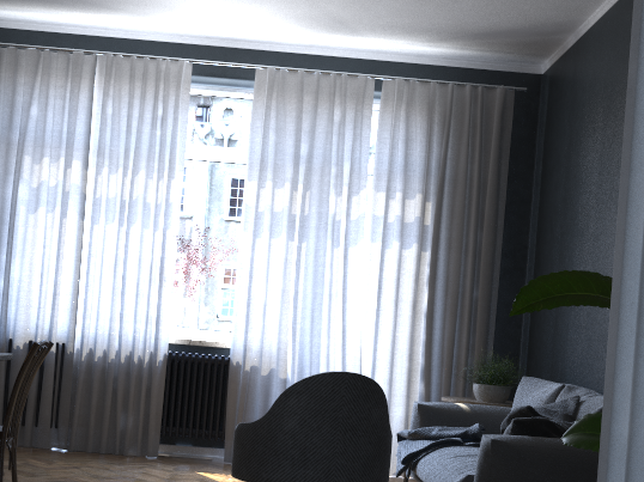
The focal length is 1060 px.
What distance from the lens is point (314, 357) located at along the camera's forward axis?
287 inches

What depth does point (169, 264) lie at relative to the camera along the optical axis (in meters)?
7.36

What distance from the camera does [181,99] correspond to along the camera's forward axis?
7.47 meters

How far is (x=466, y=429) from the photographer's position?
5.60 m

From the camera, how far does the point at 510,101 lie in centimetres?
757

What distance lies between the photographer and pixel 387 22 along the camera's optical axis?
701 cm

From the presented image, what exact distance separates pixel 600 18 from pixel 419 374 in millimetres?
2610

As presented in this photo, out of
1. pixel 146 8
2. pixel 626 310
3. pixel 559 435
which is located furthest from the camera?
pixel 146 8

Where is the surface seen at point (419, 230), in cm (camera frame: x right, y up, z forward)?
(68, 7, 748)

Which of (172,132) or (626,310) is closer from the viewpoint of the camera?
(626,310)

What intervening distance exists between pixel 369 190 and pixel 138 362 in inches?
82.9

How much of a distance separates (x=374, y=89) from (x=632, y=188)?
22.1 ft

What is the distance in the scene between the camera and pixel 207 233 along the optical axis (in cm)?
780

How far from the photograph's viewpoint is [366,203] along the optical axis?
7867 mm

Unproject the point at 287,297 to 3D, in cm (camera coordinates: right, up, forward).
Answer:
(-24, -39, 734)

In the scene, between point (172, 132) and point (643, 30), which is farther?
point (172, 132)

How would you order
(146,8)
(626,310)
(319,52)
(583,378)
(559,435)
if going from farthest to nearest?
(319,52) > (146,8) > (583,378) > (559,435) > (626,310)

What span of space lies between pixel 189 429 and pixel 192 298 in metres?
1.00

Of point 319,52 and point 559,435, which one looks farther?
point 319,52

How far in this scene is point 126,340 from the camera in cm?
730

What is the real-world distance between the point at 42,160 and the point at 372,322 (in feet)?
8.43

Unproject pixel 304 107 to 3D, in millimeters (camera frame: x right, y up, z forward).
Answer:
(-123, 934, 7519)

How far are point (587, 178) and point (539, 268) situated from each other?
111 cm
